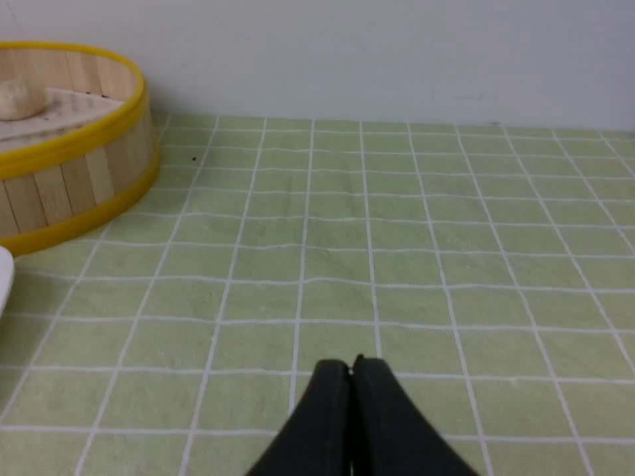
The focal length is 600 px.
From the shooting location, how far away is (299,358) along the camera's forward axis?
0.338 meters

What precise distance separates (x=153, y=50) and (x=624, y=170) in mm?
452

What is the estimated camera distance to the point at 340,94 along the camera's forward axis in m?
0.601

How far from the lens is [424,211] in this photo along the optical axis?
1.545 feet

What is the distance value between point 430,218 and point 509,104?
20.6 cm

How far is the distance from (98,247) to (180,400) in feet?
0.515

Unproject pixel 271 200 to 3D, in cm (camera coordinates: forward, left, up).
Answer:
(48.2, 3.7, 3.0)

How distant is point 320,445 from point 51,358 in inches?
11.61

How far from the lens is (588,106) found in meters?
0.593

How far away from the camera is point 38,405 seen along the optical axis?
30.8 centimetres

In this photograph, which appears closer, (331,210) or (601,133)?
(331,210)

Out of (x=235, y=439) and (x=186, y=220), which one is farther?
(x=186, y=220)

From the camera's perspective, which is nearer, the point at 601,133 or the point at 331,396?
the point at 331,396

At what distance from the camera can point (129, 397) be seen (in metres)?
0.313

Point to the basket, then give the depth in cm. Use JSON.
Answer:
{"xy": [61, 192], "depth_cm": 41.9}

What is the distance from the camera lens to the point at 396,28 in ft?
1.839

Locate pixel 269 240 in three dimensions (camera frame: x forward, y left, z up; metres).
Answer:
(0.435, 0.035, -0.002)

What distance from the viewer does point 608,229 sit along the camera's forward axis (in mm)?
456
